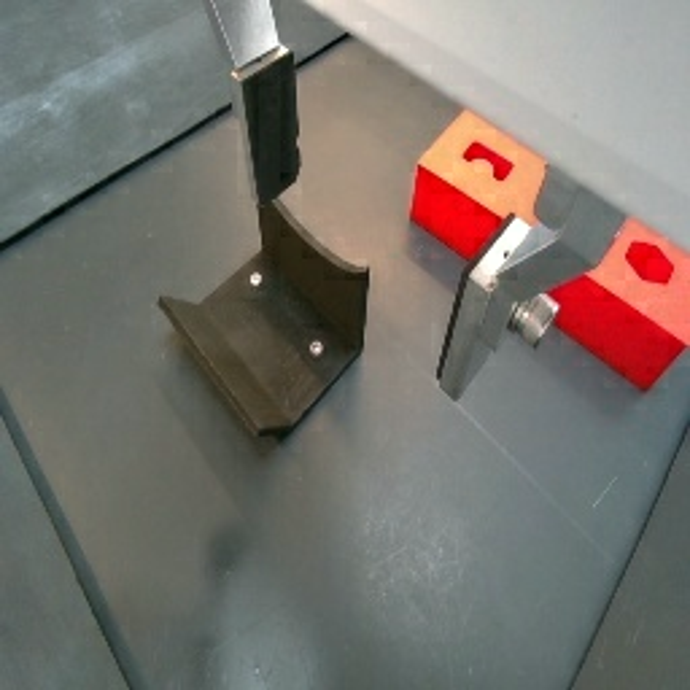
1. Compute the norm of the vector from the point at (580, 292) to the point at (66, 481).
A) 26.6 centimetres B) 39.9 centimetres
B
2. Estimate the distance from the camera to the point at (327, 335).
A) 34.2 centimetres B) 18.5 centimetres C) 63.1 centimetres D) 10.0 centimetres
A
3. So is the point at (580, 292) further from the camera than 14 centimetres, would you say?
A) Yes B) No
A
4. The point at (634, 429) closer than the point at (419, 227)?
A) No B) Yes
B
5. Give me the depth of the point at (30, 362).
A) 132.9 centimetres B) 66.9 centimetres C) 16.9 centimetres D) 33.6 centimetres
D
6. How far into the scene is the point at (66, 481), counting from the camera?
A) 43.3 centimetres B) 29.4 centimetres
B
